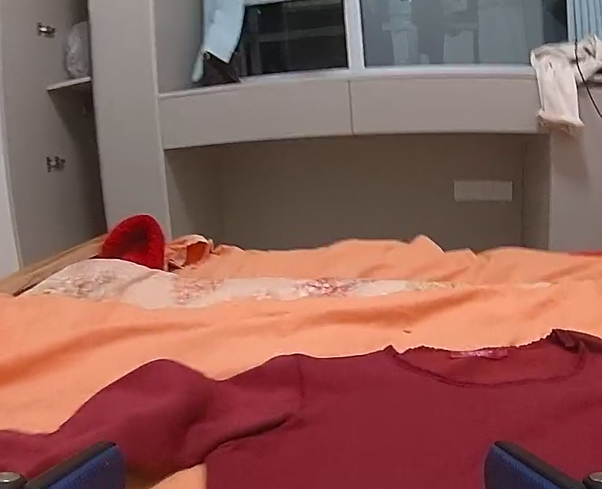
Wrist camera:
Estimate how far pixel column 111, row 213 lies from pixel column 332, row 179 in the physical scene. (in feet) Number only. 3.1
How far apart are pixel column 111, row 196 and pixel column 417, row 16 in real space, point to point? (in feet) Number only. 5.3
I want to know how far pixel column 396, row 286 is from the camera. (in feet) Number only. 2.9
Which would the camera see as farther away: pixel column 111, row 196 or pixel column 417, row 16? pixel column 417, row 16
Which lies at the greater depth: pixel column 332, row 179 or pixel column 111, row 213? pixel column 332, row 179
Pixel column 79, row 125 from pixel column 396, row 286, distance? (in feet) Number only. 6.1
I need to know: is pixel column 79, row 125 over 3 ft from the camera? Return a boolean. true
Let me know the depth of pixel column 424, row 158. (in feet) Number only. 7.5
